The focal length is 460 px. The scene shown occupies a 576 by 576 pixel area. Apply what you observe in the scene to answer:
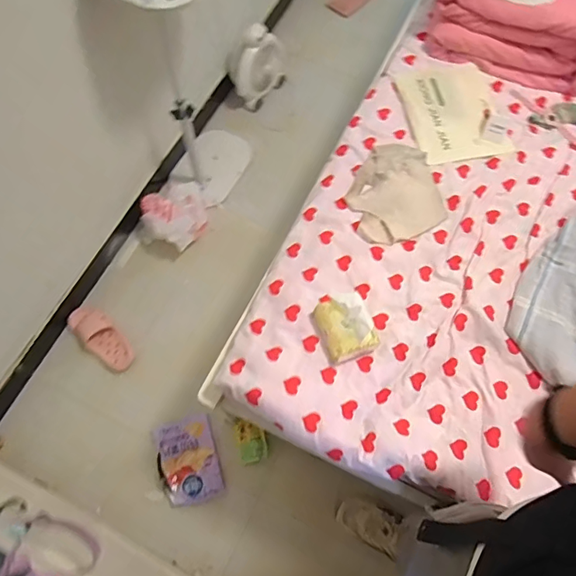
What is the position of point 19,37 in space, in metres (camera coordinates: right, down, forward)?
(-0.616, -0.575, 1.062)

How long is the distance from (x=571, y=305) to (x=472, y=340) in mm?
229

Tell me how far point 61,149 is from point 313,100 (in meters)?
1.14

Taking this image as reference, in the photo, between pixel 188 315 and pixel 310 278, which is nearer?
pixel 310 278

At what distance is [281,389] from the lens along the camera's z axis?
2.914 feet

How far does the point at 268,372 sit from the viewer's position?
908mm

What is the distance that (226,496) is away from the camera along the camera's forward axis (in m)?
1.29

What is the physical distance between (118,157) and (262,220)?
1.772 ft

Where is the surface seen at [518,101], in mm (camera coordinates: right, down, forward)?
(616, -497, 1235)

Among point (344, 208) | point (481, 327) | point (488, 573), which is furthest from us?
point (344, 208)

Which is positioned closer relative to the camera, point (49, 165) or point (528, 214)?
point (528, 214)

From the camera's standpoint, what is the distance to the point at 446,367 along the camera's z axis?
3.050 ft

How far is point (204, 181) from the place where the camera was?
67.04 inches

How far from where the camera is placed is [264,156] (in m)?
1.84

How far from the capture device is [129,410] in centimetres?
138.4

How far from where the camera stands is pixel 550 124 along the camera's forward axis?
1.22 m

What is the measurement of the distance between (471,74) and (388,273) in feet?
2.17

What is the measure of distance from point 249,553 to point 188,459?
11.75 inches

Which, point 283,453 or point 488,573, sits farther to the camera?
point 283,453

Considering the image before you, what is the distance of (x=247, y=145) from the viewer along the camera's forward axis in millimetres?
1823

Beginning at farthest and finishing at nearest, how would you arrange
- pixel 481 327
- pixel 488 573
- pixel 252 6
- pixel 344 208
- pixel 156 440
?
pixel 252 6, pixel 156 440, pixel 344 208, pixel 481 327, pixel 488 573

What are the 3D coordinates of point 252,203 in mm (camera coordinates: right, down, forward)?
(-131, -313, 1715)

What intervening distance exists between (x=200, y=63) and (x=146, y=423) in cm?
133.6
